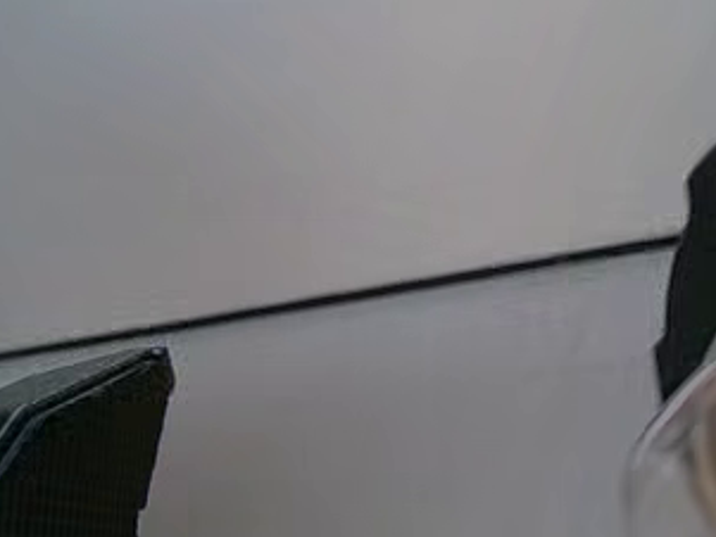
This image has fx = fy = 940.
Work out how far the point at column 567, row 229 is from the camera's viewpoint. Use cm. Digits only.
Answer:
185.0
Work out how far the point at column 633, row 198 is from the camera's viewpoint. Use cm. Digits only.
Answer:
177.8
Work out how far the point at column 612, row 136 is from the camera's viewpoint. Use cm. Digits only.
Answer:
173.2
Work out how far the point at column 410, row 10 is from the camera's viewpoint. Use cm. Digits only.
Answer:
172.8
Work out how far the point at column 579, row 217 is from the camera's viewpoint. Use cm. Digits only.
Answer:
183.3
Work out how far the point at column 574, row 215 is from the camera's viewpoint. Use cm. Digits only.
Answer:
183.2
